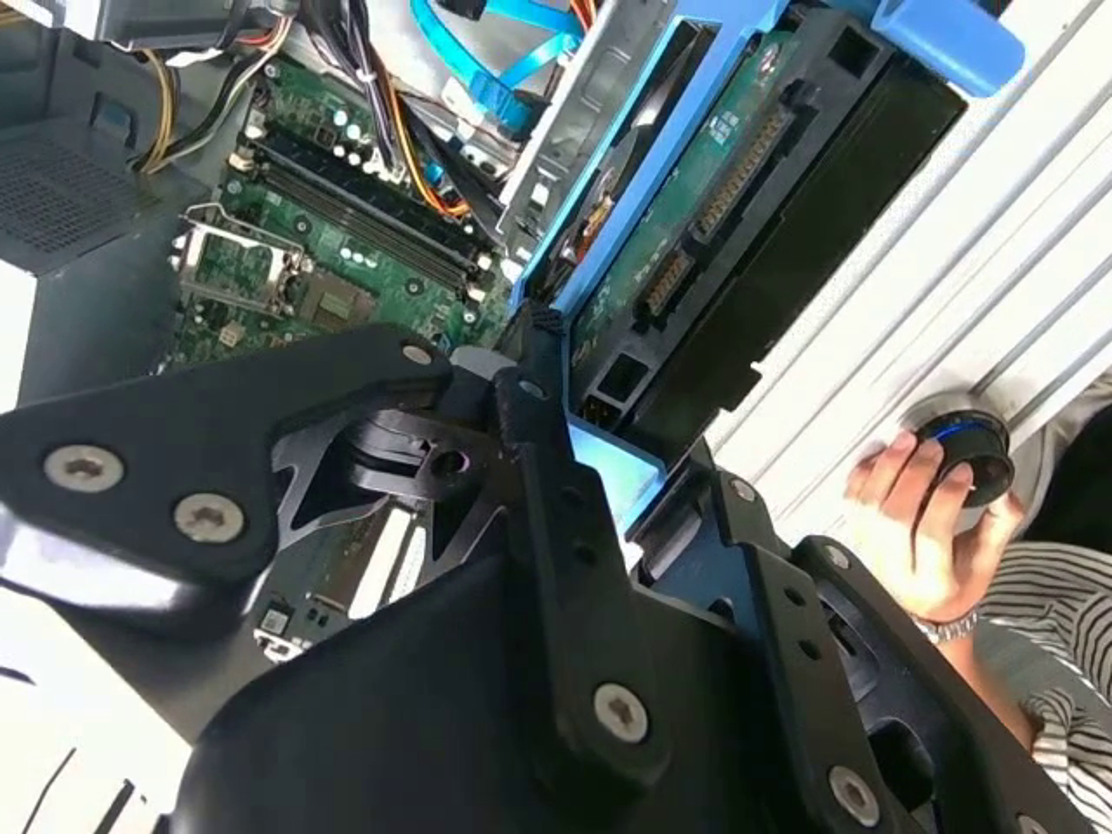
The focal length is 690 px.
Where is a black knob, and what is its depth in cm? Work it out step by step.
Position in the image: (970, 435)
Edges: (951, 411), (990, 500)
Apparent size = sqrt((990 - 951)**2 + (500 - 411)**2) = 97 px
Actual size ~ 6.1 cm
Distance = focal length * actual size / apparent size = 690 * 6.1 / 97 = 43.4 cm
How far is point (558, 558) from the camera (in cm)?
7.9
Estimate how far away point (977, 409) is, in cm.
45.1
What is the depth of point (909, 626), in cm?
10.7
